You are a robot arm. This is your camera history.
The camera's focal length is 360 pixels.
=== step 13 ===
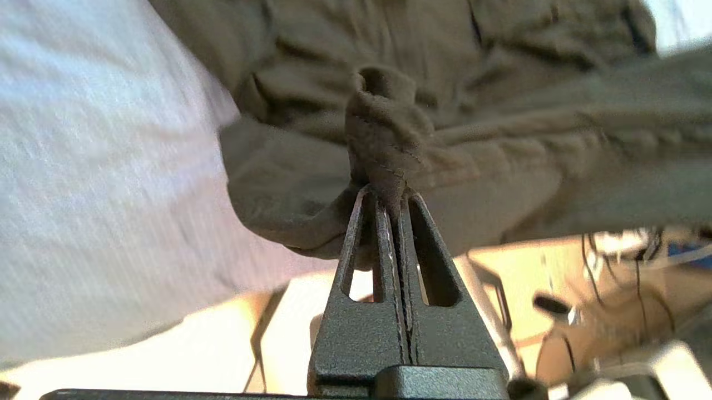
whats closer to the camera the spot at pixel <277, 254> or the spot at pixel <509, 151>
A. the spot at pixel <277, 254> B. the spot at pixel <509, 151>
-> B
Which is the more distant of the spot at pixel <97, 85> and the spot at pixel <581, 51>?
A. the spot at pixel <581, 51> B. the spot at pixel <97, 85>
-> A
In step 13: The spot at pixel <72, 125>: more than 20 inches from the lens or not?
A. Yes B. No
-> B
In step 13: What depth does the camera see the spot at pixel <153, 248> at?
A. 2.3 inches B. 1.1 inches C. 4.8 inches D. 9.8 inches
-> D
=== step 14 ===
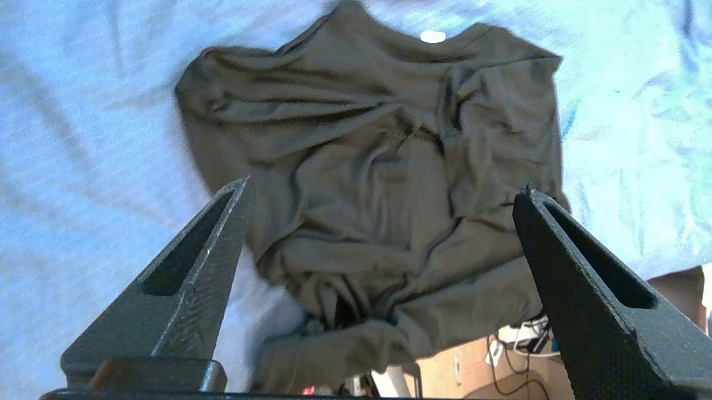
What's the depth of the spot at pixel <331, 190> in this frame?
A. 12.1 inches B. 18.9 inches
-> A
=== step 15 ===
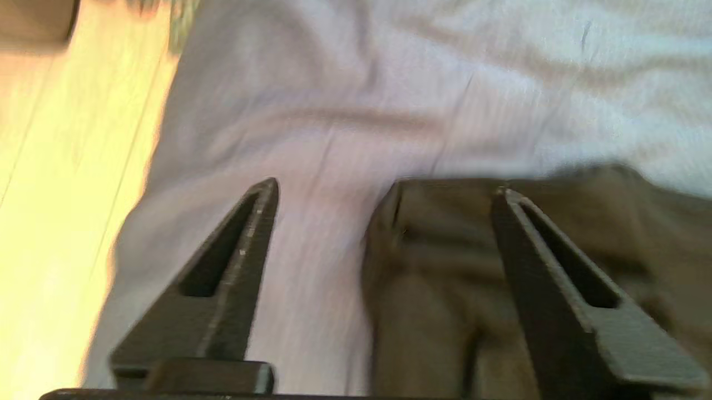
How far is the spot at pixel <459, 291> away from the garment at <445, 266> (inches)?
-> 0.6 inches.
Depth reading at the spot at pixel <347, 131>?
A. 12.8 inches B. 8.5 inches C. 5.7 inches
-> B
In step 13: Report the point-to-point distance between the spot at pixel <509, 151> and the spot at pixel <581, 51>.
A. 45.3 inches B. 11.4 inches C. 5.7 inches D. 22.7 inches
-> C
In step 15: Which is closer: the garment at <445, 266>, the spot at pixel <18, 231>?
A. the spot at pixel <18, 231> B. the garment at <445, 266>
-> B
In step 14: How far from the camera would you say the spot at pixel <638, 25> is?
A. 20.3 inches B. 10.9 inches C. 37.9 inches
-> A
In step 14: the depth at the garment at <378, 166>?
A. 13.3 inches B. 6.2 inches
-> A
